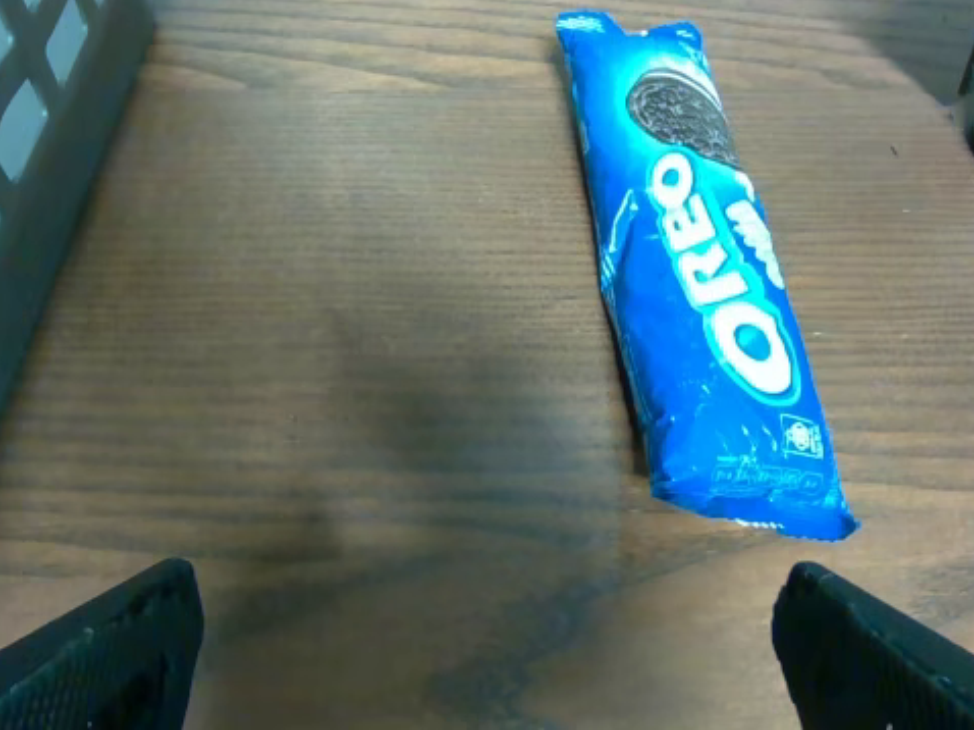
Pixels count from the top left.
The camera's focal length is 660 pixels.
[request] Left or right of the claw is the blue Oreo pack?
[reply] right
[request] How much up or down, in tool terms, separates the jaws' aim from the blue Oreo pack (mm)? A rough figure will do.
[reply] up 7
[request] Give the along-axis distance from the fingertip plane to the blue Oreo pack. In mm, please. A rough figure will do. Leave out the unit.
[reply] 111
